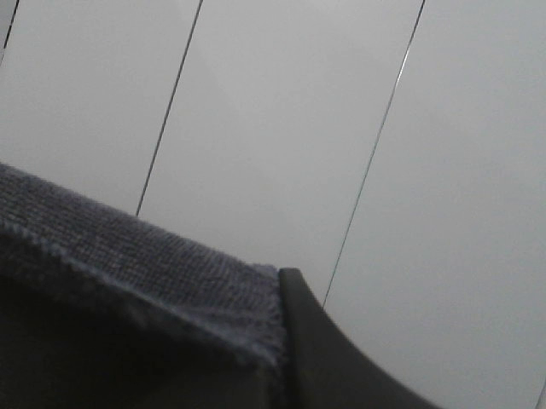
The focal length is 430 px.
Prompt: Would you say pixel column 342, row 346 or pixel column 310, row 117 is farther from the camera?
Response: Pixel column 310, row 117

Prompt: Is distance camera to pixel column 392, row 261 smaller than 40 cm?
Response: No

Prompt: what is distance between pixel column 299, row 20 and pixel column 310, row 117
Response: 12.1 cm

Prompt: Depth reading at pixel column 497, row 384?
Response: 56.7 cm

